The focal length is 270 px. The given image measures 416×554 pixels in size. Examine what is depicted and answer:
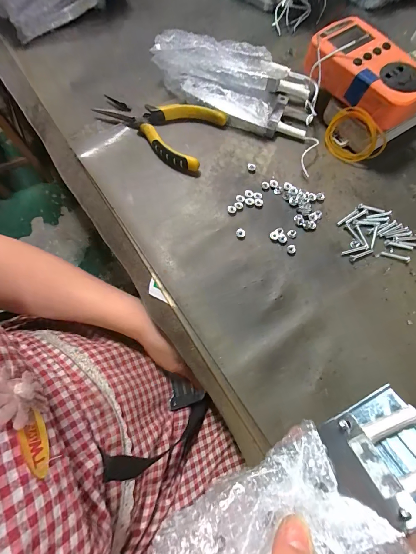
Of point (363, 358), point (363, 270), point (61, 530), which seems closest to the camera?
point (61, 530)

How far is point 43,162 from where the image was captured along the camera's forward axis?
1.117 m

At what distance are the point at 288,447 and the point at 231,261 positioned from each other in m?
0.163

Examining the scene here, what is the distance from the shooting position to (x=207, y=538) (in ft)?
0.506

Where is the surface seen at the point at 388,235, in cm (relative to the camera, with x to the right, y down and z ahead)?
(18.8, -4.4, 28.0)

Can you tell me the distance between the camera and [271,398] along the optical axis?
0.766ft

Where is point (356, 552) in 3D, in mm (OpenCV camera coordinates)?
(76, 141, 138)

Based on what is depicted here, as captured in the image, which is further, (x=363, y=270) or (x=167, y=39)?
(x=167, y=39)

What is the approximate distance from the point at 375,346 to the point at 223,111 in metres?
0.303

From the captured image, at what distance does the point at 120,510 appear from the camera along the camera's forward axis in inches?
9.41

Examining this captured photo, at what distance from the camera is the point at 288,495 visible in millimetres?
155

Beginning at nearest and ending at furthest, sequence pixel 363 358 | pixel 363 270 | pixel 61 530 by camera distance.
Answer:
pixel 61 530
pixel 363 358
pixel 363 270

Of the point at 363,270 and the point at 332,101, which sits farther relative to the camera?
the point at 332,101

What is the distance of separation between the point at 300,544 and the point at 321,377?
120 mm

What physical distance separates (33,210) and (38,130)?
103.2 centimetres

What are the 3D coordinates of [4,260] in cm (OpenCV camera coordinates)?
(-21.2, -1.7, 27.9)

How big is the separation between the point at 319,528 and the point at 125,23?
58.2 cm

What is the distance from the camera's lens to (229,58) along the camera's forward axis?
0.310 metres

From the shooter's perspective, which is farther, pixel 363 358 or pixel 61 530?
pixel 363 358

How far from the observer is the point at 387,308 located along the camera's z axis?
0.257 meters

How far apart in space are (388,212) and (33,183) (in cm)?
135.7

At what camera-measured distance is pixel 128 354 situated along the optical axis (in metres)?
0.321

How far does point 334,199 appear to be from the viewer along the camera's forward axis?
295 mm
